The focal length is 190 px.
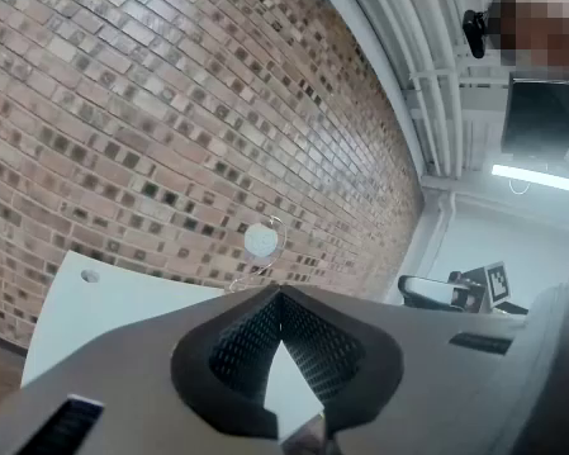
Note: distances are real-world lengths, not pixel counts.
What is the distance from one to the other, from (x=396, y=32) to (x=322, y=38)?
0.642m

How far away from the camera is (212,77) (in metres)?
0.520

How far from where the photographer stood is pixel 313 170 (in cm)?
98.9

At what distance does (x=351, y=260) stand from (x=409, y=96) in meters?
1.910

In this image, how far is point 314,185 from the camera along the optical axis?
103.7cm

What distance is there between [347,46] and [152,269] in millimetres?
1583

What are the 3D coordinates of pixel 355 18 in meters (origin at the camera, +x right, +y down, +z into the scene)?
(0.507, -1.375, 0.767)

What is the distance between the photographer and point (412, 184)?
2235 millimetres

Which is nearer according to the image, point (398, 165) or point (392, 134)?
point (392, 134)

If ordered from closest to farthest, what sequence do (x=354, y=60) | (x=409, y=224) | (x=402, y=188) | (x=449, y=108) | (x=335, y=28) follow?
(x=335, y=28)
(x=354, y=60)
(x=449, y=108)
(x=402, y=188)
(x=409, y=224)

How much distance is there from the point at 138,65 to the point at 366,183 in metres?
1.526

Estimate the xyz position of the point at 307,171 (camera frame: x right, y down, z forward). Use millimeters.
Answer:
(121, -290, 962)

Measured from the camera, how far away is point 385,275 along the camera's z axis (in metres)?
2.619

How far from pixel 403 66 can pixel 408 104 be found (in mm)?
429

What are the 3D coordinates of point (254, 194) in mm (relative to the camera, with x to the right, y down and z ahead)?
(-134, -142, 819)

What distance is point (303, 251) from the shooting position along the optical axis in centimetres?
117.9

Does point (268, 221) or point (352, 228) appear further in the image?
point (352, 228)

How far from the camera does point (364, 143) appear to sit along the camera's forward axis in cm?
121.8

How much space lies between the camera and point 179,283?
28.07 inches

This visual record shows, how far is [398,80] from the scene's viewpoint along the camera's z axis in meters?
1.594

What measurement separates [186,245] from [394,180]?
6.313 feet

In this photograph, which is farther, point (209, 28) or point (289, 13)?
point (289, 13)

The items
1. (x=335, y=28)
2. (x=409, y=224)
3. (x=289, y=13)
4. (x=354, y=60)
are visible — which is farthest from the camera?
(x=409, y=224)
